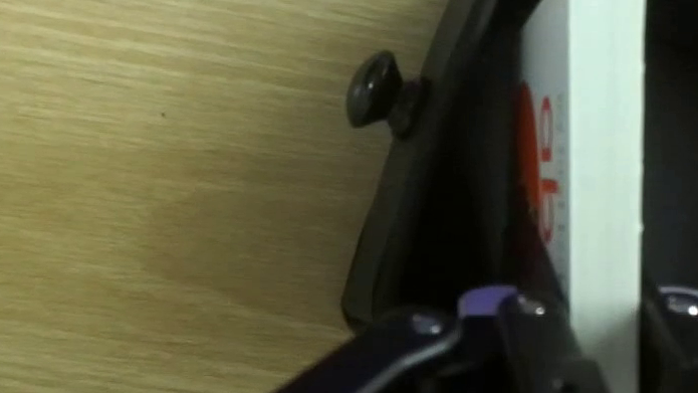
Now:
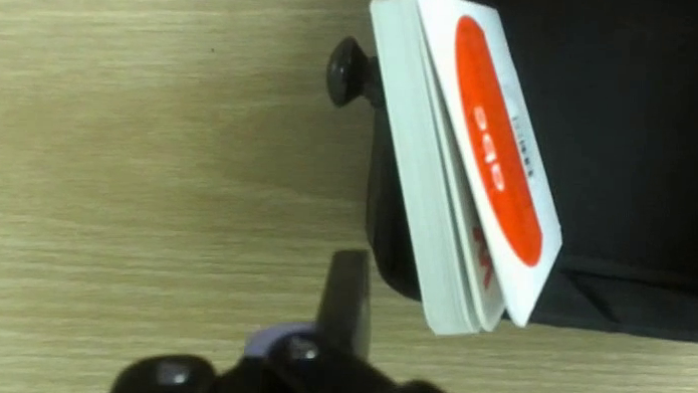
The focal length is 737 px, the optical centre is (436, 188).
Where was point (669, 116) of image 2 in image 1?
[680, 266]
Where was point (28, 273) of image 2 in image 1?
out of view
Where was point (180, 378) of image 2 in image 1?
on the gripper
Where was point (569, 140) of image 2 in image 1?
hidden
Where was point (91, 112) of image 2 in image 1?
out of view
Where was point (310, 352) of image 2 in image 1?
on the gripper
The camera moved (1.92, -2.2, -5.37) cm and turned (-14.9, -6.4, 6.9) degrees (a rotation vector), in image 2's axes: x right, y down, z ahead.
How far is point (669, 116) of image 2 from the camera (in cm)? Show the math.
Match in image 1: (680, 266)
Lens distortion: small
With the camera's turn undone = (680, 266) rotated by (14.9, 6.4, -6.9) degrees = (775, 35)
Disparity in x = 775 - 669 = 106 px
Pixels from centre = 775 - 436 = 339 px
Depth = (focal length × move right - pixels from centre × move ahead) / disparity = (737 × 1.92 - 339 × (-5.37)) / 106 = (1415.04 - (-1820.43)) / 106 = 3235.47 / 106 = 30.5 cm
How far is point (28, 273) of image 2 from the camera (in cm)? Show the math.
Match in image 1: out of view, so can't triangulate
Depth by eye ≈ 28.8 cm
